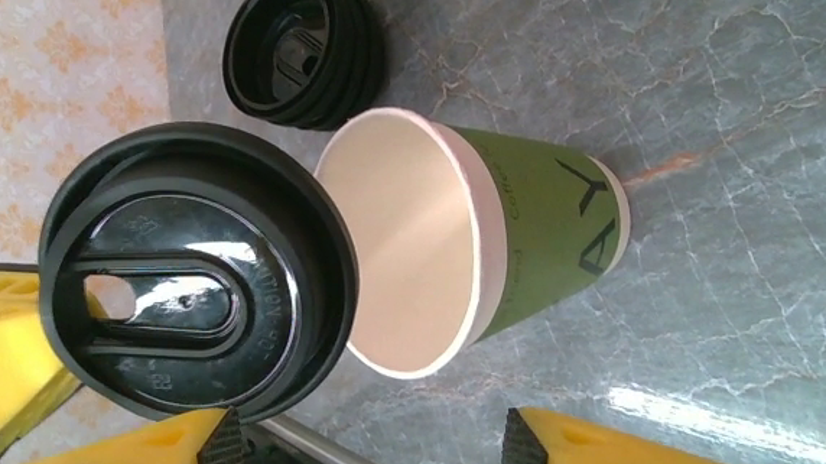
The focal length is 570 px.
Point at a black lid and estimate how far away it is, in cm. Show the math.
Pixel: (224, 236)
Edges: (41, 266), (355, 275)
Span in the image = sqrt((355 - 41)^2 + (275 - 266)^2) = 314 px
Physical span ≈ 8.1 cm
Depth = focal length * physical span / span in the image = 570 * 8.1 / 314 = 14.7 cm
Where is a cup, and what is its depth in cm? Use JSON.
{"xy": [477, 226], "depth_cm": 15.3}
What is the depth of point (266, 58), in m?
0.358
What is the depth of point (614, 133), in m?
0.234
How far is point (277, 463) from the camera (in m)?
0.459
